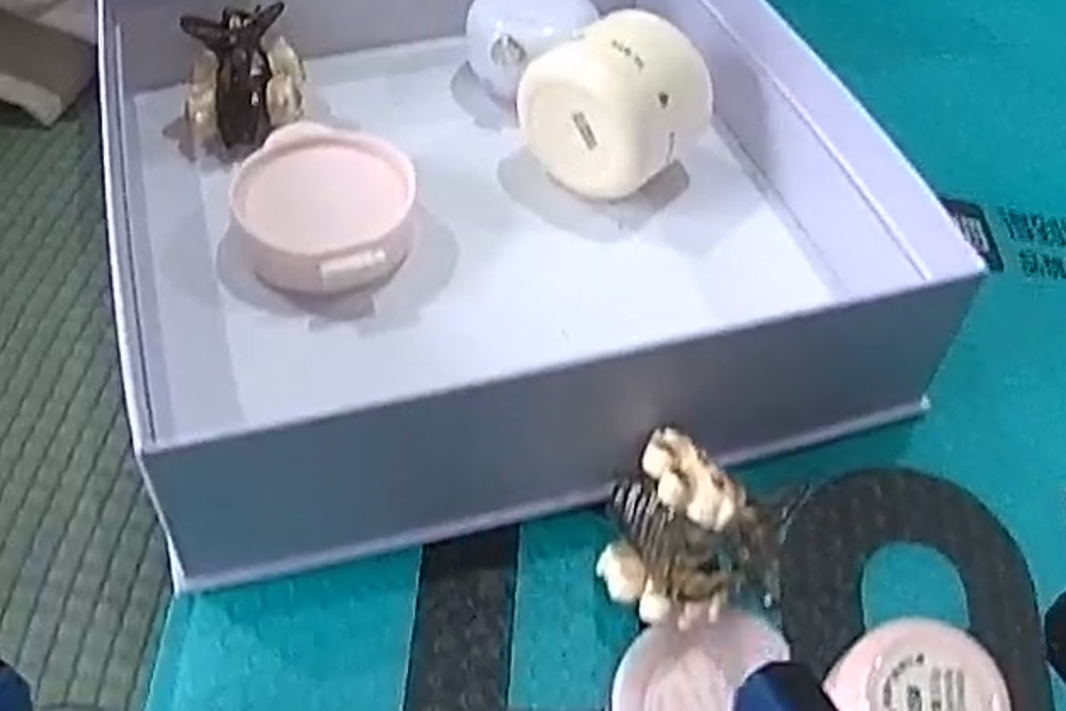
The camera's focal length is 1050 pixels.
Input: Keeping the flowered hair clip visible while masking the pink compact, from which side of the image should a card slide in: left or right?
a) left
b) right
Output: a
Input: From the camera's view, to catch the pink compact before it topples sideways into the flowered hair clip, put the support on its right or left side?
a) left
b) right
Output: b
